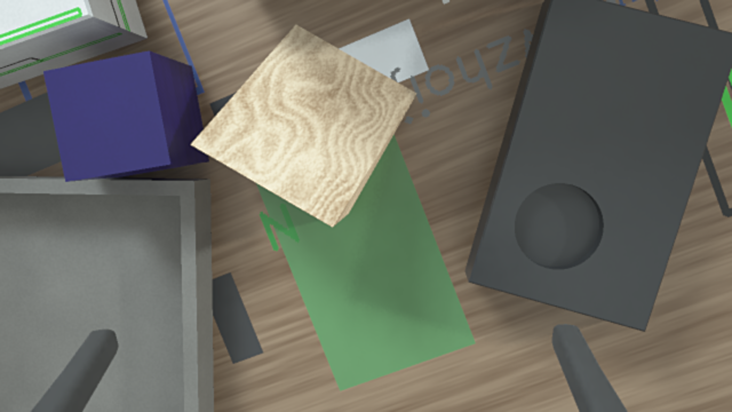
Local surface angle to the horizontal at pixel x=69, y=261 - 0°
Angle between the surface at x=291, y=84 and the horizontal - 39°
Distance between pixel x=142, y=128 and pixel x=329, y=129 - 5 cm
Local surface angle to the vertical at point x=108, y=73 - 90°
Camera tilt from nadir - 8°
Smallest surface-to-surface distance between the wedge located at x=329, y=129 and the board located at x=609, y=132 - 3 cm
